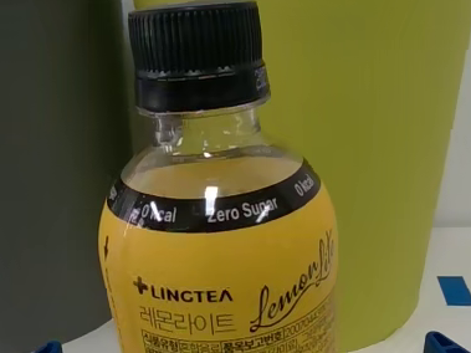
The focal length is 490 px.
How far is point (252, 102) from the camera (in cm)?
10.9
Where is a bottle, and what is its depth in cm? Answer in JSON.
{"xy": [220, 271], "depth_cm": 10.2}
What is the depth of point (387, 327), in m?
0.31
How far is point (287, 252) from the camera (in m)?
0.11
